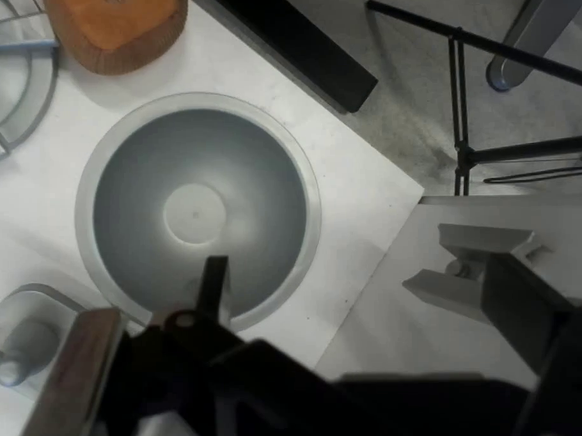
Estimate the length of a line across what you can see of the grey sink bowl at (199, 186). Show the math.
Real size ≈ 16.4 cm
Edges: (77, 202), (320, 218)
Apparent size = √((320 − 77)² + (218 − 202)²) = 244 px
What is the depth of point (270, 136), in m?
0.330
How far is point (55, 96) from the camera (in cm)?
30.0
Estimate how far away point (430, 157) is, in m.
0.870
